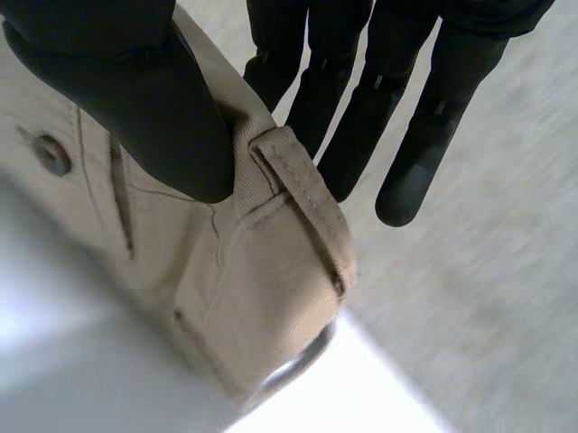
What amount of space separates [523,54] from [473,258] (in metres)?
0.288

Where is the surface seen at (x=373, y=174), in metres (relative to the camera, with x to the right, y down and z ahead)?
(0.135, -0.060, 0.548)

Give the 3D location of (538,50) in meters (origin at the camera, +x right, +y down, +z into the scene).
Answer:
(0.340, -0.219, 0.474)

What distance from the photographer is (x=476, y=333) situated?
50.3 cm

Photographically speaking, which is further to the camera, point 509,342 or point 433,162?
point 509,342

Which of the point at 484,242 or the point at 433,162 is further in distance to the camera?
the point at 484,242

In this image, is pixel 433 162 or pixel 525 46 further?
pixel 525 46

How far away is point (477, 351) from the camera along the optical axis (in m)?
0.503

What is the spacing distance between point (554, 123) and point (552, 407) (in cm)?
38.2

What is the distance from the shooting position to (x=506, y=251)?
1.608 ft

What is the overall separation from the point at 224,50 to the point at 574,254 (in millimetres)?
623

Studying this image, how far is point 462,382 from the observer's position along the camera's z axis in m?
0.509

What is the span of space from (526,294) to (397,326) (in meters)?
0.180

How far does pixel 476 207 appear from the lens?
50.2 centimetres

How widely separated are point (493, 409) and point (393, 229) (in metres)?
0.288

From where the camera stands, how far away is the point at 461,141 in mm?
509

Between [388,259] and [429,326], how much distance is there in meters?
0.113

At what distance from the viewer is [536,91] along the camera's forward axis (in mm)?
476

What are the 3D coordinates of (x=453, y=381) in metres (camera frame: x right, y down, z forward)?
(0.244, 0.244, 0.513)

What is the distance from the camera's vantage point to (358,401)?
1.401ft

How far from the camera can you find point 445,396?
0.517 m
